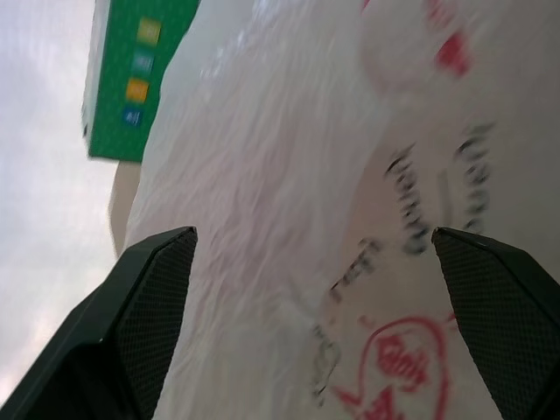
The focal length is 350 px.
Input: how far away is the spot at [504, 351] from the camera in this shot
(in centimeters) Round it.
Output: 7
Input: The spot at [144, 383] — depth in centimeters? Round it.
Output: 7
Input: Find the depth of the spot at [163, 72]. (in centimeters) Round it.
Output: 33
Input: does the spot at [355, 390] sit further than 8 centimetres away from the lens
Output: Yes.
